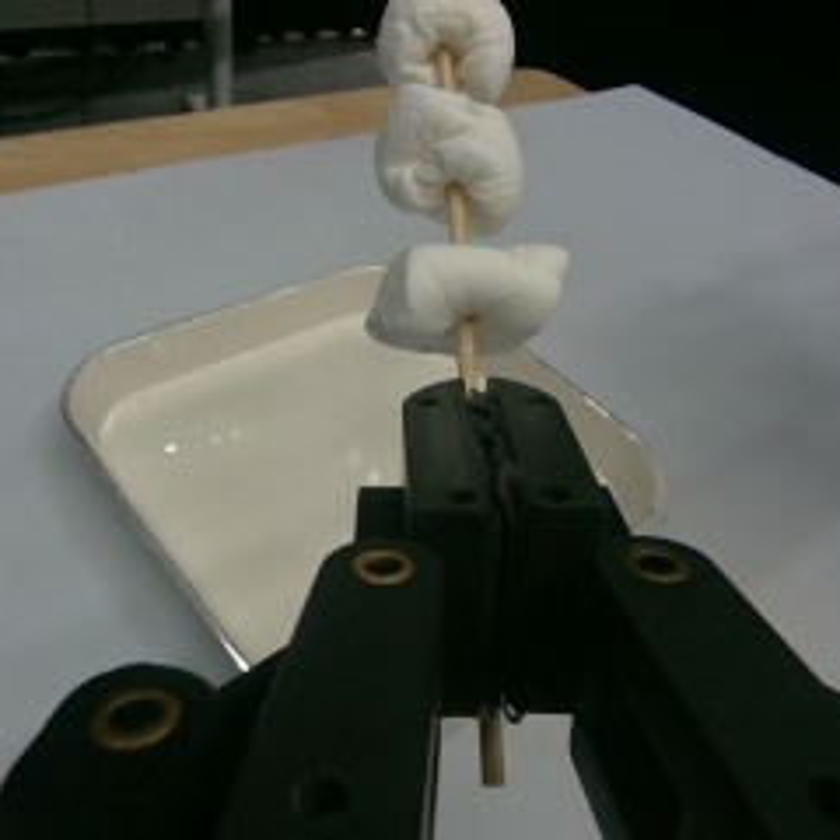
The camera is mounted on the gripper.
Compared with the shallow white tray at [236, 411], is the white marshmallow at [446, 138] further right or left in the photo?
Right.
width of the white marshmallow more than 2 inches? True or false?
False.
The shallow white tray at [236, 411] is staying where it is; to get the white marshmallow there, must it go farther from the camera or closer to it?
Farther.
